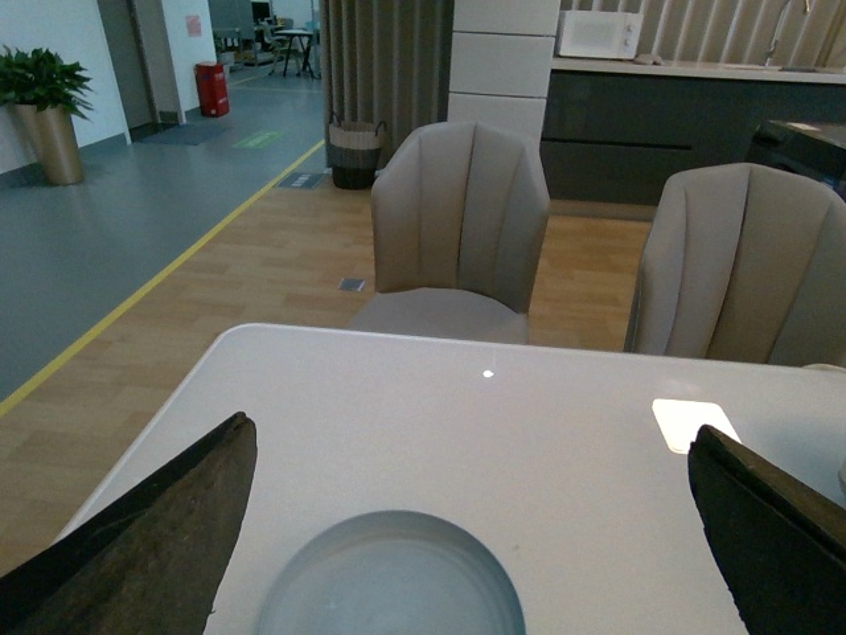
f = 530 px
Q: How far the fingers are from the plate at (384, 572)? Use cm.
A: around 39.0 centimetres
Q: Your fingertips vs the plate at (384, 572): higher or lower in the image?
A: higher
